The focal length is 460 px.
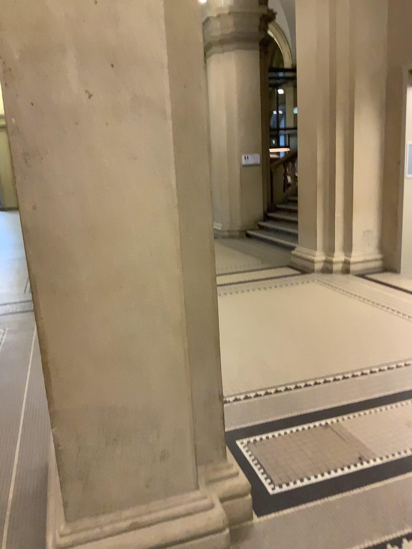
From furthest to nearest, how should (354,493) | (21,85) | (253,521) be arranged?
(354,493)
(253,521)
(21,85)

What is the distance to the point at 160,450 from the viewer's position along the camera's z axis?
6.03ft

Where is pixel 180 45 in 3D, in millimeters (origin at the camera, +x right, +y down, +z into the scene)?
(-93, -833, 1703)

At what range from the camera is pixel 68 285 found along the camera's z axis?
5.26ft

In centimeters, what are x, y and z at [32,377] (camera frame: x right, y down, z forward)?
(-140, 89, 371)

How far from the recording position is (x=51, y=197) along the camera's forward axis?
1531 mm

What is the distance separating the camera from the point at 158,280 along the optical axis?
5.54 feet

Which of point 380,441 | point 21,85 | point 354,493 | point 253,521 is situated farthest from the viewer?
point 380,441

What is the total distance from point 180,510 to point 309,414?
1.32m

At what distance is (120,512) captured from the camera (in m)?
1.81

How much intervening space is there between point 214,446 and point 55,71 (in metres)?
1.66

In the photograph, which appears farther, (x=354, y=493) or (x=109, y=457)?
(x=354, y=493)

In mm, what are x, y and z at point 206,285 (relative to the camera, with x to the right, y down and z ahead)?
(4, 70, 1897)

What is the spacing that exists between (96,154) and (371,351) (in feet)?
10.3

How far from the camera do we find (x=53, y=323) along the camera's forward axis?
5.29 feet

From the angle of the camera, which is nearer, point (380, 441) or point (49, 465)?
point (49, 465)

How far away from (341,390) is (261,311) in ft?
5.89

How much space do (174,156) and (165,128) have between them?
16cm

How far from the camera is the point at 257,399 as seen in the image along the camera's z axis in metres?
3.16

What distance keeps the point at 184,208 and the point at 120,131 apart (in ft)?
1.37

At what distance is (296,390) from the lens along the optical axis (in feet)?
10.7

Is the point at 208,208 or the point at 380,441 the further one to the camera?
the point at 380,441

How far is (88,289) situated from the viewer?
1627 mm
